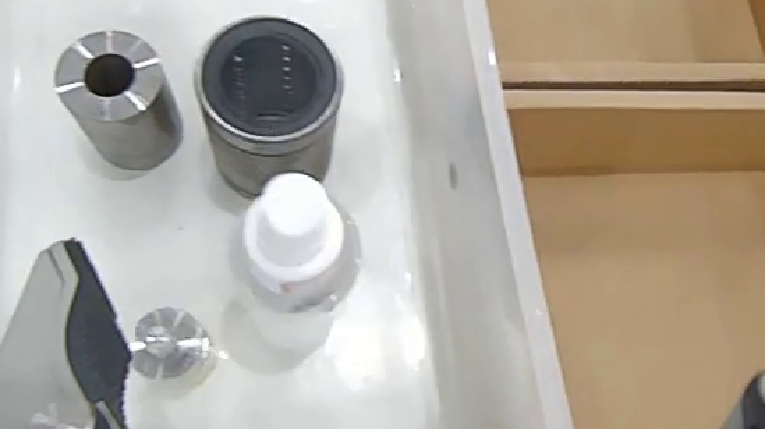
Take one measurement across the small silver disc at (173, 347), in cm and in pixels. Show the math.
True size ≈ 2.5 cm
Opposite edges: (167, 383), (181, 309)
Apparent size = √((181 − 167)² + (383 − 309)²) = 75 px
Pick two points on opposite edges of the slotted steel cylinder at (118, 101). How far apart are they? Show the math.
True size ≈ 3.7 cm
Opposite edges: (81, 128), (163, 69)
Apparent size = √((163 − 81)² + (128 − 69)²) = 101 px
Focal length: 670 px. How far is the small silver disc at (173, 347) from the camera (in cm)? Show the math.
Depth = focal length × true size / apparent size = 670 × 2.5 / 75 = 22.3 cm
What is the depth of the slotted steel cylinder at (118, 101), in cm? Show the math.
Depth = focal length × true size / apparent size = 670 × 3.7 / 101 = 24.5 cm
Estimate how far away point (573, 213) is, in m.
0.321
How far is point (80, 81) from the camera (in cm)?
24.2
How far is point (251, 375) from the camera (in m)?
0.272
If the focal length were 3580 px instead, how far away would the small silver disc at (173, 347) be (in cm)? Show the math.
Depth = focal length × true size / apparent size = 3580 × 2.5 / 75 = 119.3 cm
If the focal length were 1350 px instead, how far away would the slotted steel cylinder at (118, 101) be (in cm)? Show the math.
Depth = focal length × true size / apparent size = 1350 × 3.7 / 101 = 49.5 cm
